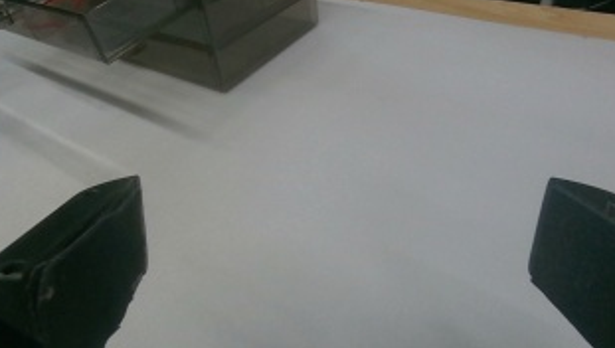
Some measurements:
<question>Could you tell me how far apart point [12, 16] and point [287, 2] really are? Tell me briefly.</question>
<answer>Estimated: 19.8 centimetres.</answer>
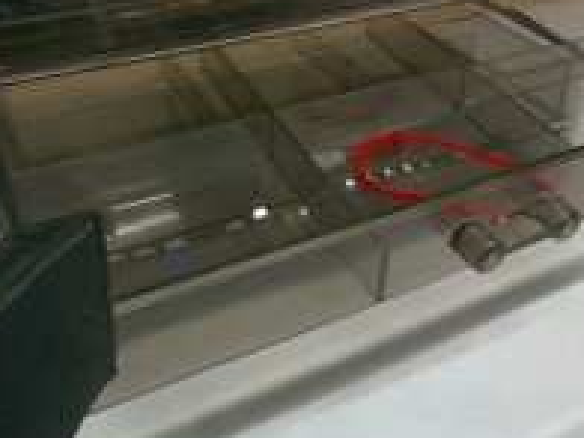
<question>Could you tell me how far apart point [144, 353] and point [61, 180] really are? Tell me briefly.</question>
<answer>Estimated: 7.6 centimetres.</answer>
